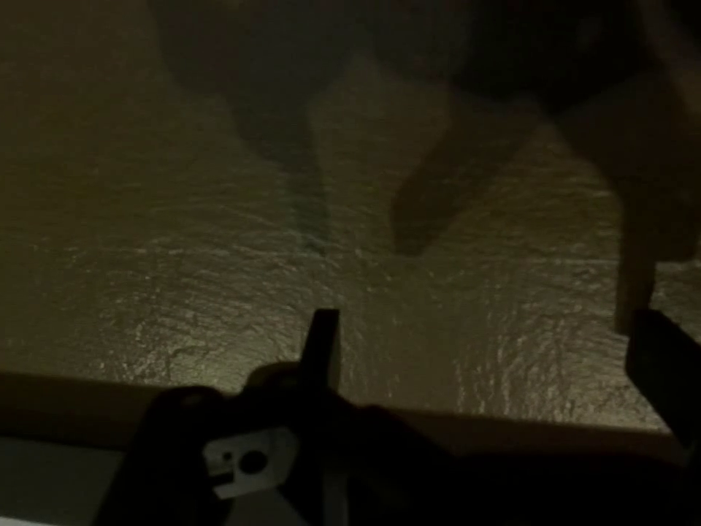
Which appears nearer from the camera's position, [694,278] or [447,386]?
[694,278]

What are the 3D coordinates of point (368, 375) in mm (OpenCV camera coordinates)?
(6, 40, 188)

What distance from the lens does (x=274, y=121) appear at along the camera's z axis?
0.15 m

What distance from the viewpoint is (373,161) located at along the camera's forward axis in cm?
15.2

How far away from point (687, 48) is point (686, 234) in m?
0.05

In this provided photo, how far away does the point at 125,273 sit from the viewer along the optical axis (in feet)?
0.63

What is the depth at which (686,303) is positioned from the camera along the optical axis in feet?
0.48

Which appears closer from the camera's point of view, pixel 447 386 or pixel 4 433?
pixel 447 386

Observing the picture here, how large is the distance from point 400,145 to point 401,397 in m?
0.09

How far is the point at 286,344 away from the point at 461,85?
106mm

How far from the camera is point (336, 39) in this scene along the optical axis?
0.14 m

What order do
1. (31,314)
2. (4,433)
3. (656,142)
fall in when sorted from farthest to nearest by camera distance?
(4,433) → (31,314) → (656,142)

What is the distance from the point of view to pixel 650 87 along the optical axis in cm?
12.5

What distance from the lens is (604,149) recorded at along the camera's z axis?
0.441ft

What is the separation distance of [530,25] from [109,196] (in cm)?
13.8

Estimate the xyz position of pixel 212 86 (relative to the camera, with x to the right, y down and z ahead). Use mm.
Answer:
(-39, -50, 155)

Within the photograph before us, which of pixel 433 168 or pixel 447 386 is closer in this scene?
pixel 433 168

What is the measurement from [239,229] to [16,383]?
0.452 ft

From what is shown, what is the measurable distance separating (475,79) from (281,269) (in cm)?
8.4

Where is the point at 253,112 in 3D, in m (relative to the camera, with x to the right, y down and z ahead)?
(-0.028, -0.043, 0.154)

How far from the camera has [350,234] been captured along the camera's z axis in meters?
0.16

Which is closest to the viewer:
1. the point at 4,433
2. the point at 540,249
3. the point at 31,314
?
the point at 540,249

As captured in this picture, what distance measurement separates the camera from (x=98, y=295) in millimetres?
201
